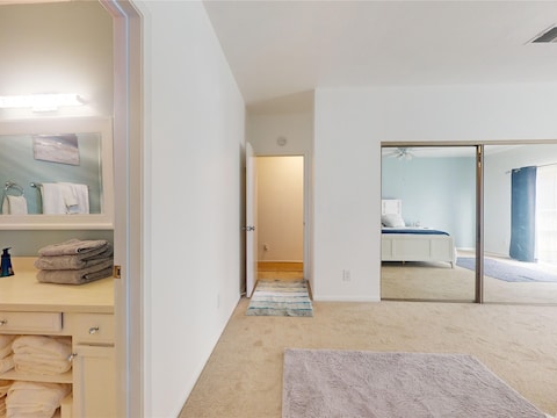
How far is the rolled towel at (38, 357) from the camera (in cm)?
129.6
